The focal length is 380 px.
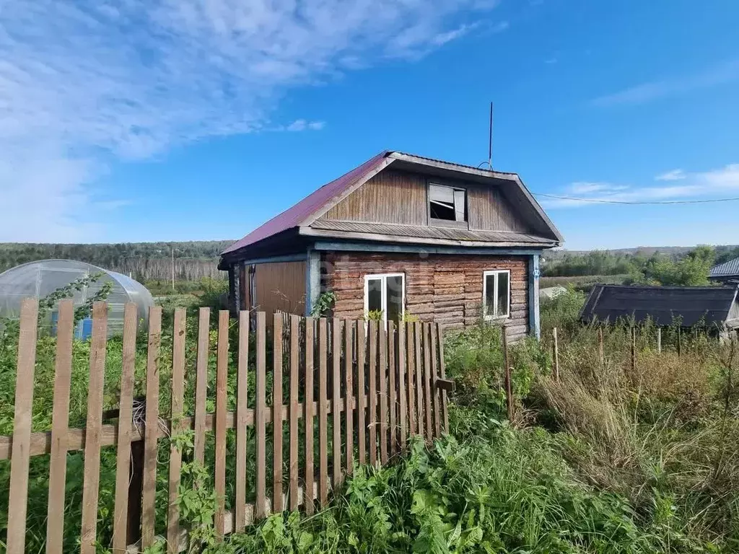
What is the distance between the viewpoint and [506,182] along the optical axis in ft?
34.2

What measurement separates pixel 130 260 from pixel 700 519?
5022cm

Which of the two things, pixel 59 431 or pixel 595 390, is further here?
pixel 595 390

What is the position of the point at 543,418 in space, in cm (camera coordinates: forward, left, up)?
(467, -214, -174)

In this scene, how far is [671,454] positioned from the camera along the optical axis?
3.66m

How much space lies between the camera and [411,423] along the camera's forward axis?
3.46m

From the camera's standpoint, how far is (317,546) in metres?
2.40

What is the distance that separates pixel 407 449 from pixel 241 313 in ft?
6.49

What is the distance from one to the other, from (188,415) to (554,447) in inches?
151

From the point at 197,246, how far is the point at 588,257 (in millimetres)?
64171

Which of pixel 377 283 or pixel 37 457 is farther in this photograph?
pixel 377 283

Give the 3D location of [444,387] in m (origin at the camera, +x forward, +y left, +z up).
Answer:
(3.64, -0.72, -1.06)

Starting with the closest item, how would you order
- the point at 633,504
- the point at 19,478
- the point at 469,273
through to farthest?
the point at 19,478 < the point at 633,504 < the point at 469,273

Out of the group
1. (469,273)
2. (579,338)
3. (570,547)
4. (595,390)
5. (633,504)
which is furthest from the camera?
(469,273)

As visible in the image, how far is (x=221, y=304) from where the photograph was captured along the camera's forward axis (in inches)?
696

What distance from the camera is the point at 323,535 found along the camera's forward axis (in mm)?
2580

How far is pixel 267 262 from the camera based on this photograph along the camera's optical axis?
411 inches

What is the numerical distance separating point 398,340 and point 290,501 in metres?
1.52

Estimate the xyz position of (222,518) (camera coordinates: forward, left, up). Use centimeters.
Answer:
(241, 94, -154)

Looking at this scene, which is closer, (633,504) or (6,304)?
(633,504)

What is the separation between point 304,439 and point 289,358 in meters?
0.64

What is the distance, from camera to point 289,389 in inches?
108

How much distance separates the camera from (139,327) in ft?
30.4
